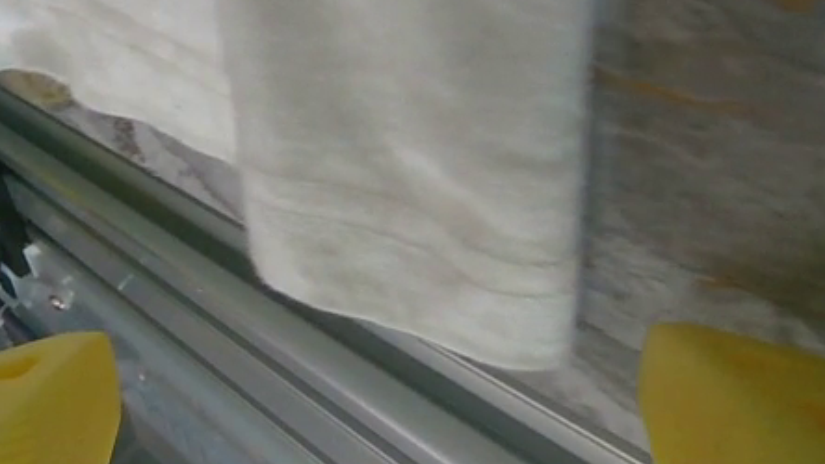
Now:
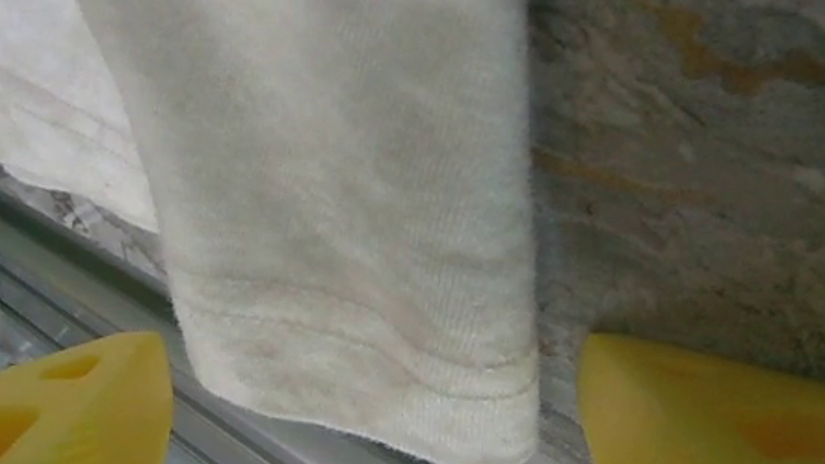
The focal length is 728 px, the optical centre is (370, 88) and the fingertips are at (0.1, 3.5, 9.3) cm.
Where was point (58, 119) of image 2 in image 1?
[136, 43]
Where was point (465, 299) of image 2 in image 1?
[519, 199]
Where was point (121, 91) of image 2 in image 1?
[215, 1]
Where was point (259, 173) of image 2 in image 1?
[335, 85]
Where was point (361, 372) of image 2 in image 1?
[413, 272]
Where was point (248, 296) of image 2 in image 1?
[315, 196]
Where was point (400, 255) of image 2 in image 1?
[460, 158]
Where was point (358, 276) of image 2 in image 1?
[417, 182]
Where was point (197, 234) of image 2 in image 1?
[274, 137]
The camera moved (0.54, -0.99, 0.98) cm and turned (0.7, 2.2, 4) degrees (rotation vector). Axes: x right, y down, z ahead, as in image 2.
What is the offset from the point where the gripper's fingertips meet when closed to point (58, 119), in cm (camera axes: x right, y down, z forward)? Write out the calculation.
Match in image 1: (136, 43)
Lens distortion: small
Without the rotation = (136, 43) rotated by (-0.7, -2.2, -4) degrees = (103, 69)
Parallax in y = 69 - 119 = -50 px
Pixels from centre = 69 - 88 = -19 px
Depth = (focal length * move down - pixels from centre * move ahead) / parallax = (728 * (-0.99) - (-19) * 0.98) / (-50) = (-720.72 - (-18.62)) / (-50) = -702.1 / (-50) = 14.0 cm
Right of the camera = (x - centre x) * depth / focal length = (58 - 370) * 14.0 / 728 = -6.0 cm
Down from the camera = (y - centre y) * depth / focal length = (119 - 88) * 14.0 / 728 = 0.6 cm
Offset = (right, down, depth) - fingertips = (-6.0, 0.6, 14.0) - (0.1, 3.5, 9.3) = (-6.1, -2.9, 4.7) cm
Between the fingers? no
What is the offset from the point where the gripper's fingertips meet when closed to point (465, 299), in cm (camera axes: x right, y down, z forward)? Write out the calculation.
Match in image 1: (519, 199)
Lens distortion: small
Without the rotation = (519, 199) rotated by (-0.7, -2.2, -4) degrees = (498, 198)
Parallax in y = 198 - 299 = -101 px
Pixels from centre = 198 - 88 = 110 px
Depth = (focal length * move down - pixels from centre * move ahead) / parallax = (728 * (-0.99) - 110 * 0.98) / (-101) = (-720.72 - 107.8) / (-101) = -828.52 / (-101) = 8.2 cm
Right of the camera = (x - centre x) * depth / focal length = (465 - 370) * 8.2 / 728 = 1.1 cm
Down from the camera = (y - centre y) * depth / focal length = (299 - 88) * 8.2 / 728 = 2.4 cm
Offset = (right, down, depth) - fingertips = (1.1, 2.4, 8.2) - (0.1, 3.5, 9.3) = (1.0, -1.1, -1.1) cm
Between the fingers? maybe
